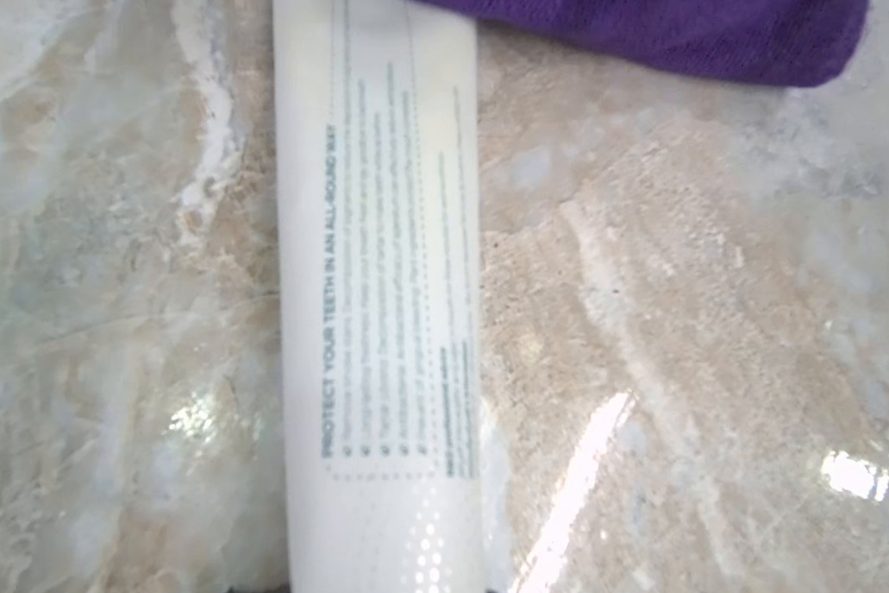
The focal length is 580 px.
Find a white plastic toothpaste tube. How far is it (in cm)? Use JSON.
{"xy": [375, 57], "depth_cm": 11.7}
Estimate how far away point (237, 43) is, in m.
0.12
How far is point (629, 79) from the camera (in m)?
0.14
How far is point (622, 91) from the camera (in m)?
0.14
